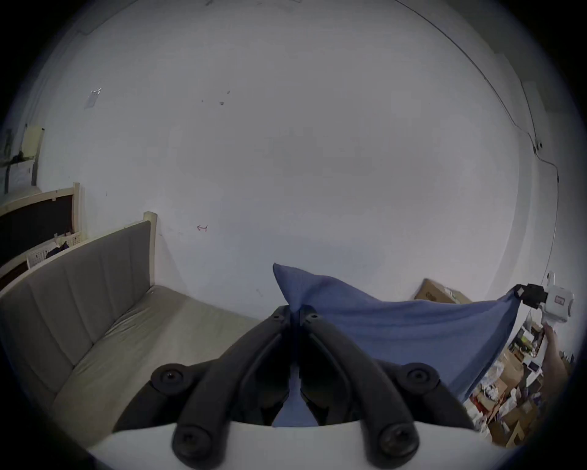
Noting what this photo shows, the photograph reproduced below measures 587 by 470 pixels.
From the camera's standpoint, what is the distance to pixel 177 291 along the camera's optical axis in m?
0.797

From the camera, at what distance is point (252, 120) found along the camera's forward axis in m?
0.601

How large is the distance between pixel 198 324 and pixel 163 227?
1.618 feet

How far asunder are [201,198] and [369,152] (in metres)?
0.764

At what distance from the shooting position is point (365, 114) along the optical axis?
0.606 m

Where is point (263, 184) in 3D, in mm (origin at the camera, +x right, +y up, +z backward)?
(-125, 207, -683)

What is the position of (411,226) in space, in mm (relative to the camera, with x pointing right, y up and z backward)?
(608, 46, -769)

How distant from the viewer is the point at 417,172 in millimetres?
686

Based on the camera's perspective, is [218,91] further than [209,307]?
No

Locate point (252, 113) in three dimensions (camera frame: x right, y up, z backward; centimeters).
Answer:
(-16.8, 50.4, -59.2)

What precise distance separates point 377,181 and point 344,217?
225 mm

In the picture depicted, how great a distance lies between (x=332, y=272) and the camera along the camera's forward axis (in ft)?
2.671

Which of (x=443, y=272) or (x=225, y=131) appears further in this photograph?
(x=443, y=272)

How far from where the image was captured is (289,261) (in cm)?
78.4

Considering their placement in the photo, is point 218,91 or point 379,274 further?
point 379,274

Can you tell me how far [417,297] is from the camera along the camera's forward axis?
2.809 feet

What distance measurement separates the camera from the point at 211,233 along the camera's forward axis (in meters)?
0.727

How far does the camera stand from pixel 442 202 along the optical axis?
0.736m

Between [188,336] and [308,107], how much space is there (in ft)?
3.528

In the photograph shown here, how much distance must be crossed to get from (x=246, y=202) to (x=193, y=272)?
454 millimetres

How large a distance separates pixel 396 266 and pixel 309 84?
3.243 feet
